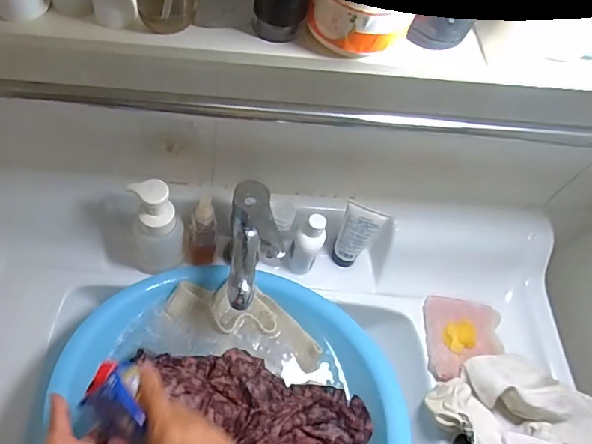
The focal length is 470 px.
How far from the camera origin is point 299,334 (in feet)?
2.036

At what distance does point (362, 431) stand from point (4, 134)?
26.55 inches

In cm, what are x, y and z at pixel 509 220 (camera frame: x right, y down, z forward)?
(28.5, -0.3, 70.8)

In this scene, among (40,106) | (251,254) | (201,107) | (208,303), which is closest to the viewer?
(201,107)

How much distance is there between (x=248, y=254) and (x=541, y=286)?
16.04 inches

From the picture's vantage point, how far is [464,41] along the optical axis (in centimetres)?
38.0

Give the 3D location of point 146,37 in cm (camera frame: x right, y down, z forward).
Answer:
(-10.9, -13.5, 32.7)

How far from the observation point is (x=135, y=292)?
0.592m

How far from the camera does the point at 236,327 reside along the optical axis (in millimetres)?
613

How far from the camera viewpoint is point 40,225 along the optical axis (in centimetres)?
60.0

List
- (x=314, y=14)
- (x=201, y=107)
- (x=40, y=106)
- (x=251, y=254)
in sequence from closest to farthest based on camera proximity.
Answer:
(x=314, y=14), (x=201, y=107), (x=251, y=254), (x=40, y=106)

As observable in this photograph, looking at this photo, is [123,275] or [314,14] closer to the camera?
[314,14]

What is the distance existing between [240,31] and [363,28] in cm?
9.2

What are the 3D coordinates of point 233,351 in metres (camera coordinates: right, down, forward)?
(-0.079, 0.160, 0.583)

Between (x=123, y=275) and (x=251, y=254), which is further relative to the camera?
(x=123, y=275)

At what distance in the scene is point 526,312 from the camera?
0.695 m

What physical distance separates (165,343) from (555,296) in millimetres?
592

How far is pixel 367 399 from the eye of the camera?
0.572 meters

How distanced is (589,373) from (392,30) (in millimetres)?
629

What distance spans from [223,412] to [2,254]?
365 mm

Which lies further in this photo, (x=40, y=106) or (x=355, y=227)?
(x=40, y=106)

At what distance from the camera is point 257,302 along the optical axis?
0.637 m

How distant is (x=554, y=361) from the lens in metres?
0.660
